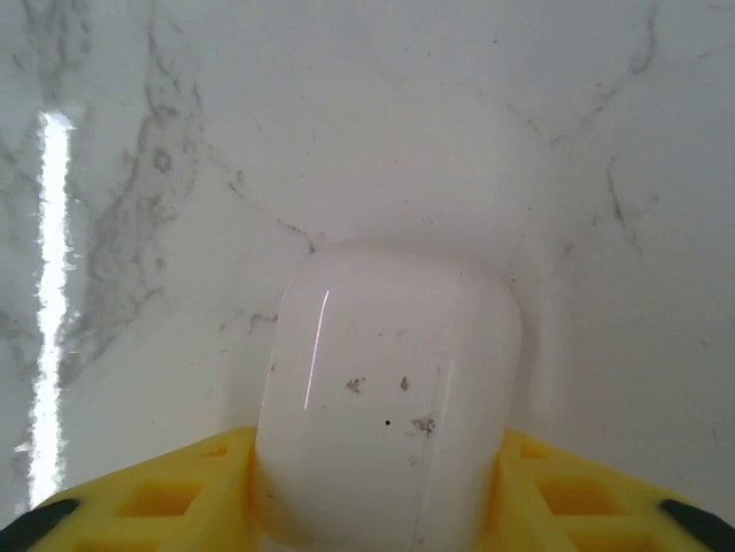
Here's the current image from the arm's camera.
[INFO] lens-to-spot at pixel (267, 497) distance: 7.8cm
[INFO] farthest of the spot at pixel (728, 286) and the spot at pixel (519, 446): The spot at pixel (728, 286)
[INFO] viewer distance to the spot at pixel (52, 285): 9.6cm
